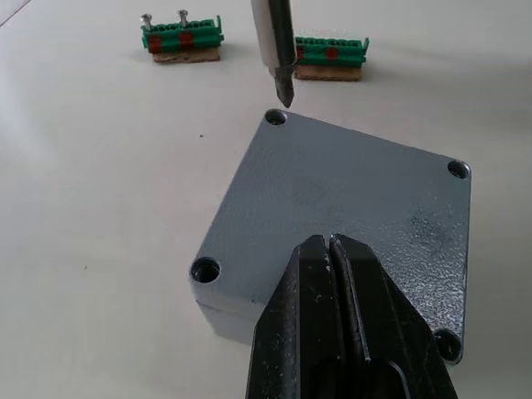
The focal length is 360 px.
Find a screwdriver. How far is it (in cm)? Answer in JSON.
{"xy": [272, 20], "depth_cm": 9.3}
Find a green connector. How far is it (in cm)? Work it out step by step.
Pixel: (314, 50)
Endpoints: (332, 38), (332, 65)
Size in pixels = 65 - 38 = 27 px
Actual size ~ 1.6 cm
Distance = focal length * actual size / size in pixels = 360 * 1.6 / 27 = 21.3 cm
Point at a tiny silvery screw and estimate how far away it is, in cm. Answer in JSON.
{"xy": [147, 17], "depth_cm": 21.6}
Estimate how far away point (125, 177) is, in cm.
18.7
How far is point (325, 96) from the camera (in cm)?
23.1
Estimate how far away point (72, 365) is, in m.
0.14
